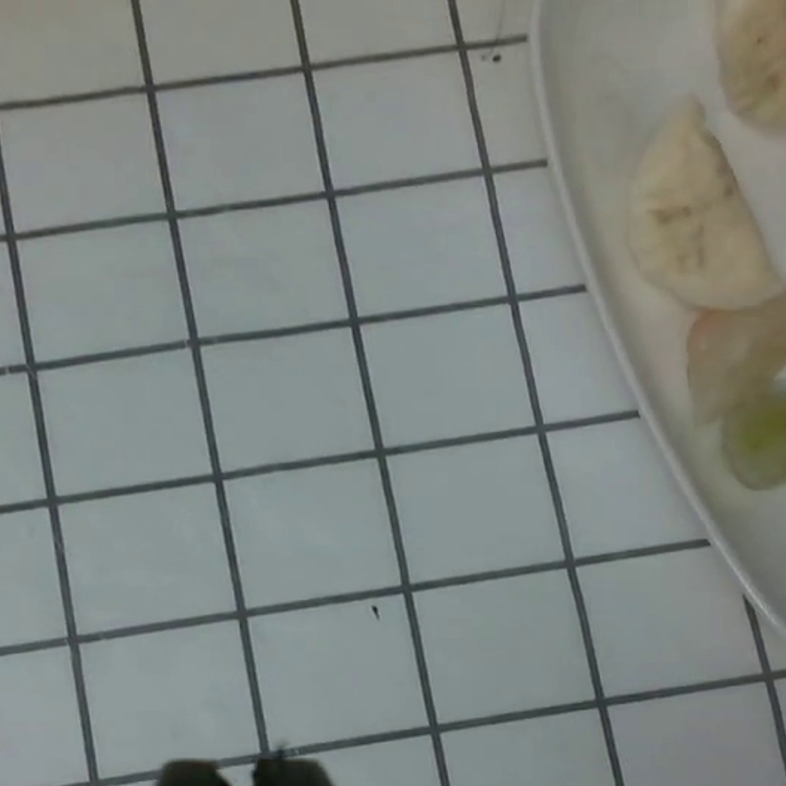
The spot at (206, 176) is 0.0 cm above the counter.
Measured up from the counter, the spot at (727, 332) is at 2.0 cm.
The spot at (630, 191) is 1.8 cm above the counter.
